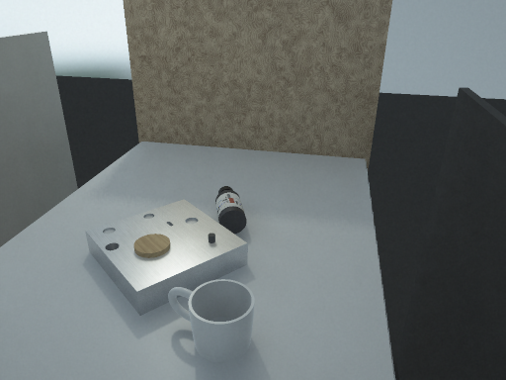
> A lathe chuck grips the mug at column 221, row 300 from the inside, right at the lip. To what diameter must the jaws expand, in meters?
Approximately 0.07m.
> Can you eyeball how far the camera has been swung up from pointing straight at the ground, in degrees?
Approximately 64°.
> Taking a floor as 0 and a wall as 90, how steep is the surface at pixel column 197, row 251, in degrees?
Approximately 0°.
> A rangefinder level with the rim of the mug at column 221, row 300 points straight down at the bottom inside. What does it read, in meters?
Approximately 0.05m.
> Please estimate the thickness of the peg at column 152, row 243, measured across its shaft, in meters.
Approximately 0.05m.
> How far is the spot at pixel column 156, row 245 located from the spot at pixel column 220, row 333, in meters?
Approximately 0.20m.
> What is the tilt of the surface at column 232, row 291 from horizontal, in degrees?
Approximately 88°.
